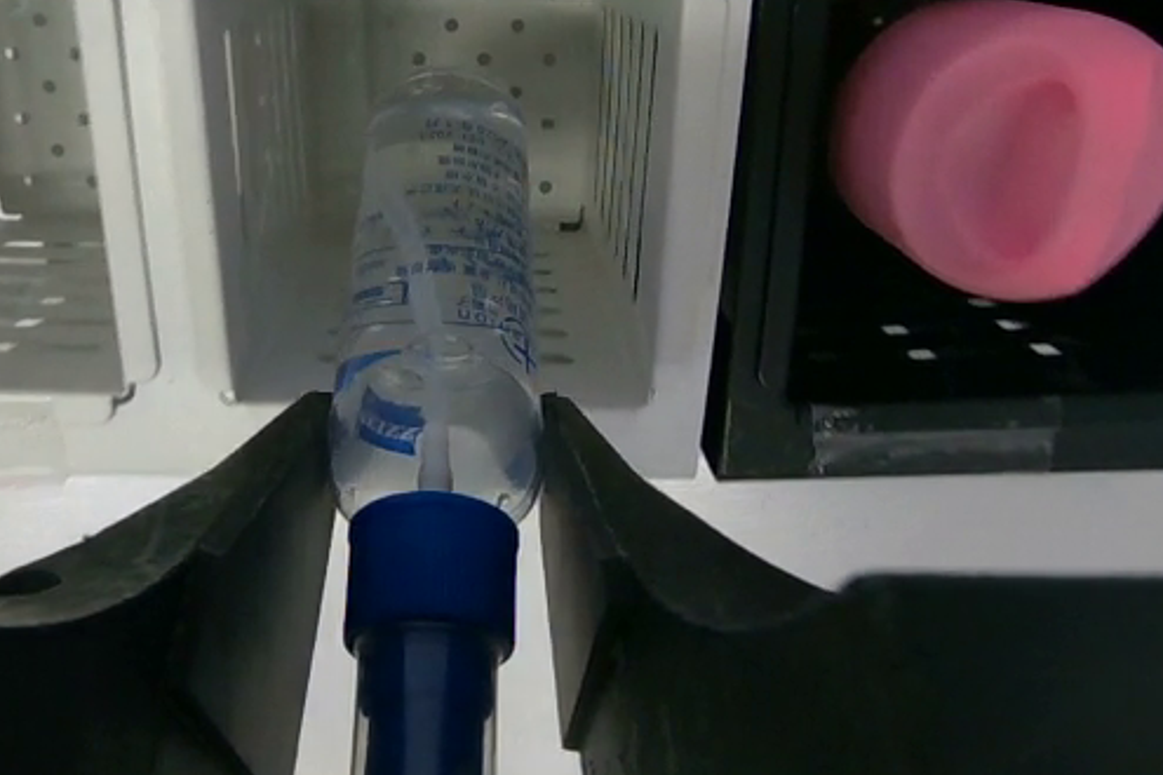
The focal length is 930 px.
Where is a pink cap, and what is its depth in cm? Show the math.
Location: (1002, 142)
Edges: (984, 296), (1032, 4)
Span in pixels = √((1032 − 984)² + (296 − 4)²) = 296 px
Actual span ≈ 4.1 cm
Distance from the camera = focal length × actual span / span in pixels = 930 × 4.1 / 296 = 12.9 cm
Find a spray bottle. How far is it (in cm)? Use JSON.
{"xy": [438, 257], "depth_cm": 15.1}
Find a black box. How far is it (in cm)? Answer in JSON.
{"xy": [781, 160], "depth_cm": 14.8}
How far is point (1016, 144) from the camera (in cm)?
12.4
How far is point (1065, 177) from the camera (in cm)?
12.2
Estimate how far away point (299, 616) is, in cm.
11.3
